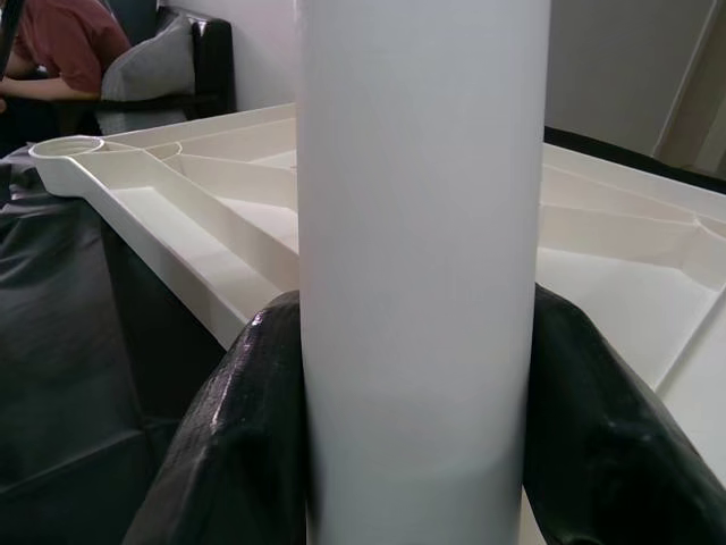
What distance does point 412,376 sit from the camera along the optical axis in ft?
0.200

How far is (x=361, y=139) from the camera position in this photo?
61 millimetres

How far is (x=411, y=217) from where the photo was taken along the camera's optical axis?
0.199ft

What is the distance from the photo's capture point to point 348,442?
2.61 inches

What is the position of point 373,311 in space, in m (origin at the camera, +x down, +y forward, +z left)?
(0.006, 0.062, -0.001)

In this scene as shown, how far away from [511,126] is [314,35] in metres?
0.029

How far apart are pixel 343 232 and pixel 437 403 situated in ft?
0.086

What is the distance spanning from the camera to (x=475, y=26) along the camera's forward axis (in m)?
0.057

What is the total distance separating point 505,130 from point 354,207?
23 millimetres

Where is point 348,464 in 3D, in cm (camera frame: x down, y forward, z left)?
(2.9, 6.7, 0.2)

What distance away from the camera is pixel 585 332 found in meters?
0.066

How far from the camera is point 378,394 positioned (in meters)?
0.063

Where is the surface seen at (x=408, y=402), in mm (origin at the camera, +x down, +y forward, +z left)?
(18, 62, -6)

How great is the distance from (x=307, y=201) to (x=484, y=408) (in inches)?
1.50

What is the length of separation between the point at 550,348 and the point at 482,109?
0.113 ft

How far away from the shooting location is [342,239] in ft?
0.208

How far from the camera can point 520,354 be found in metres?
0.066
